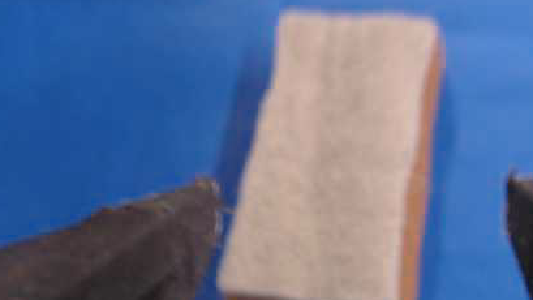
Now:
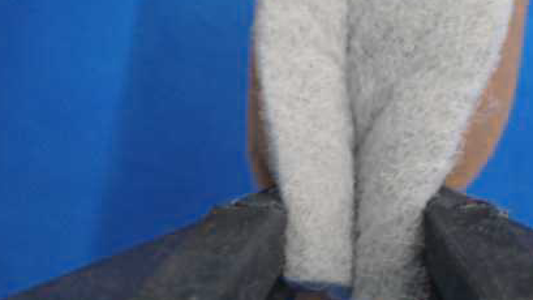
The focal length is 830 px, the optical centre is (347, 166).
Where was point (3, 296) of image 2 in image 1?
on the gripper
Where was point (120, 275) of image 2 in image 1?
on the gripper
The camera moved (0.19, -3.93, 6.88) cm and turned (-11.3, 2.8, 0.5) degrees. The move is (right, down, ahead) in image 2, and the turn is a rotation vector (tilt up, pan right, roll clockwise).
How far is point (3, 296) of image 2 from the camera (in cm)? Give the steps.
In image 1: it moves with the camera, so can't triangulate
Depth ≈ 9.9 cm
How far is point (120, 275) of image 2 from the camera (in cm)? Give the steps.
In image 1: it moves with the camera, so can't triangulate
Depth ≈ 11.3 cm
